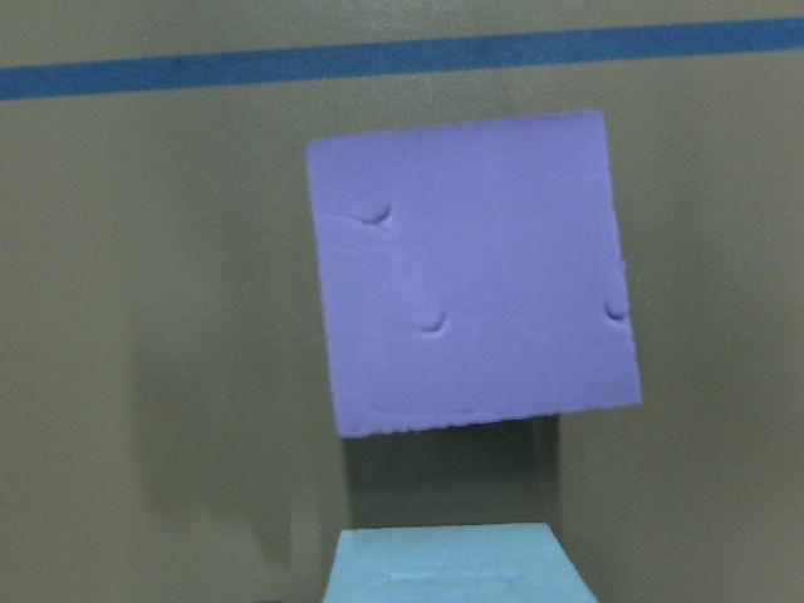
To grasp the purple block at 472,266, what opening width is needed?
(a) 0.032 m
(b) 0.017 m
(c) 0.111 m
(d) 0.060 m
(d) 0.060 m

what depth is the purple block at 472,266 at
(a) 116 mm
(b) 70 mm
(a) 116 mm

